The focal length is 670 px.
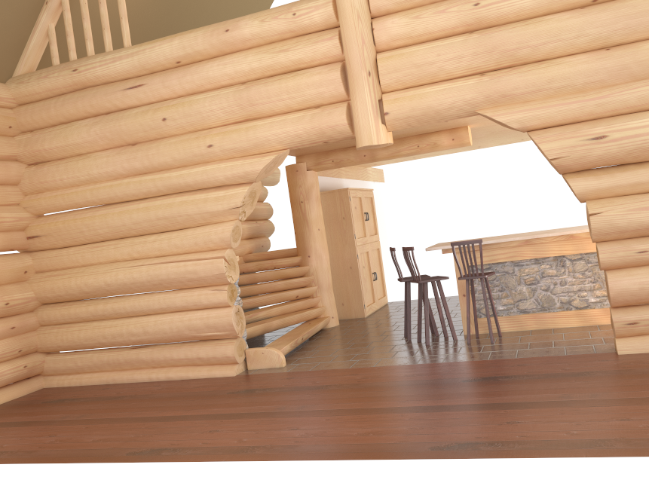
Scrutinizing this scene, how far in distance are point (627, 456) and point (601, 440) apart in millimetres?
335

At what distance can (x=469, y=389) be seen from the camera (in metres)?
6.43

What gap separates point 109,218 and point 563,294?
6.18 metres

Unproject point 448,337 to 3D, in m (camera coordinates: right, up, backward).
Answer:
(1.70, -1.30, -9.20)

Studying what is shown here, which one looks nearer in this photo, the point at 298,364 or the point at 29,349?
the point at 298,364

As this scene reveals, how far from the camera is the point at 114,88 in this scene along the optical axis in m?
8.93

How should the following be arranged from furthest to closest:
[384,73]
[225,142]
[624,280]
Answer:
[225,142] → [384,73] → [624,280]

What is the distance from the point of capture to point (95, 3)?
1010cm

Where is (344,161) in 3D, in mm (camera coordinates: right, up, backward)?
(346, 1388, -11411)

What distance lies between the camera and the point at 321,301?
11.6 m

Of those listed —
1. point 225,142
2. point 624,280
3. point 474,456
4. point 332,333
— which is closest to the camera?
point 474,456

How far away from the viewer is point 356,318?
12.4 metres

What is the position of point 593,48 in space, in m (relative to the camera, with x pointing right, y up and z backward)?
(2.84, 2.06, -7.13)

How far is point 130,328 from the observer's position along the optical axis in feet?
29.5

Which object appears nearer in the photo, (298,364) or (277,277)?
(298,364)

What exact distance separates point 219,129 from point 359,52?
2044mm

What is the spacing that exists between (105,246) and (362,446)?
5442mm

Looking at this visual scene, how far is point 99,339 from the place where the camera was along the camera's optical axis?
917cm

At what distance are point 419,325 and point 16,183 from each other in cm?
602

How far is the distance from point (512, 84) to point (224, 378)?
16.1ft

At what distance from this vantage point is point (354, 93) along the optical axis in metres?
7.76

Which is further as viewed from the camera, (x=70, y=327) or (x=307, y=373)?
(x=70, y=327)

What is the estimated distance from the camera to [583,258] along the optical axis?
8.81 metres
